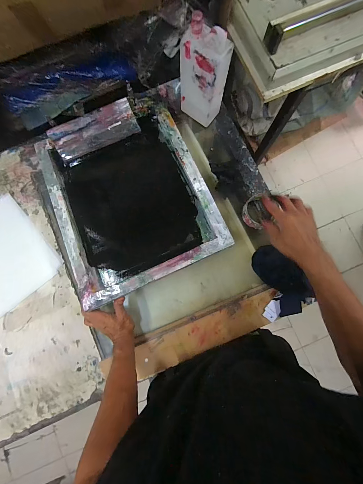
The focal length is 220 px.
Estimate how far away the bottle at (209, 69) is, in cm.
49.8
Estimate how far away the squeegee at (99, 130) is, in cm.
56.6
